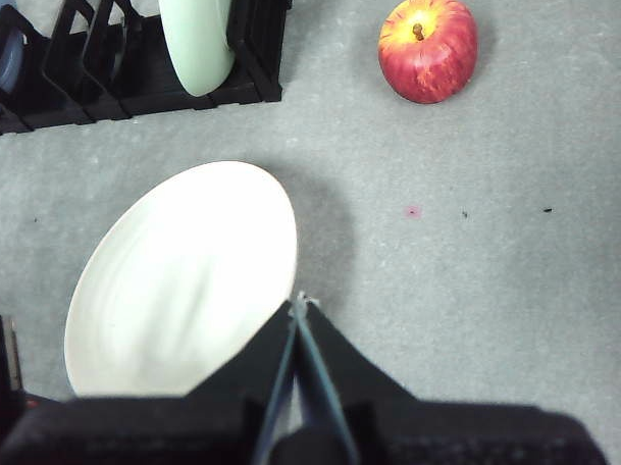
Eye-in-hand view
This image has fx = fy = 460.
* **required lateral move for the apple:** Right.
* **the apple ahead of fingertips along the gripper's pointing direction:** 22.6 cm.
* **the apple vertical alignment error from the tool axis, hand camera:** 7.0 cm up.
